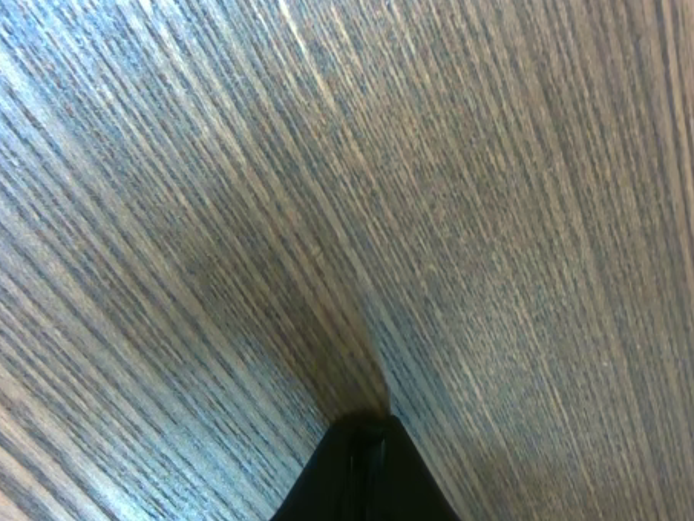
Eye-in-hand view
(1) What's the camera's distance to point column 429, row 103?
Solution: About 3.1 inches
(2) What's the camera's distance to point column 267, row 382?
Solution: About 3.5 inches
(3) What's the camera's distance to point column 270, row 455?
Solution: About 3.7 inches
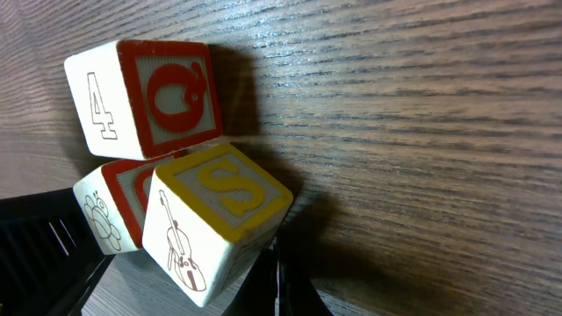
(4) What's the camera's distance to point column 420, row 162?
Solution: About 2.5 inches
(5) What's the camera's distance to point column 347, row 161?
Solution: About 2.9 inches
(6) What's the camera's distance to point column 373, row 291?
Solution: About 3.2 inches
